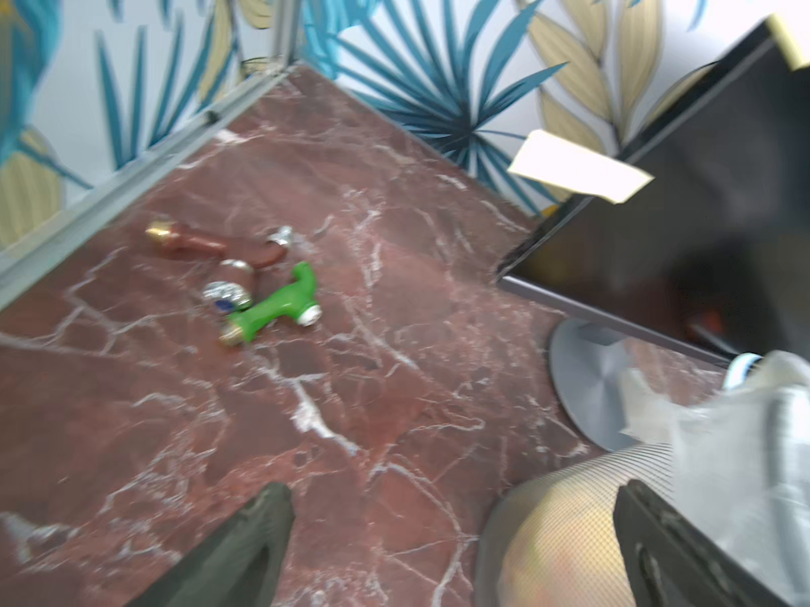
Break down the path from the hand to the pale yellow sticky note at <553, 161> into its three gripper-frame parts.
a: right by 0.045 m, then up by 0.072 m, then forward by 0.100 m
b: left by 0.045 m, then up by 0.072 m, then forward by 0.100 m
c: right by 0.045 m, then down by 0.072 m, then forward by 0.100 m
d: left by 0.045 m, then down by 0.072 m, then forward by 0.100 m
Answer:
a
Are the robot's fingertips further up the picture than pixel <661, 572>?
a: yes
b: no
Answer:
a
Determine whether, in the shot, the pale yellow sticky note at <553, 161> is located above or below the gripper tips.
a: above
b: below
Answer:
a
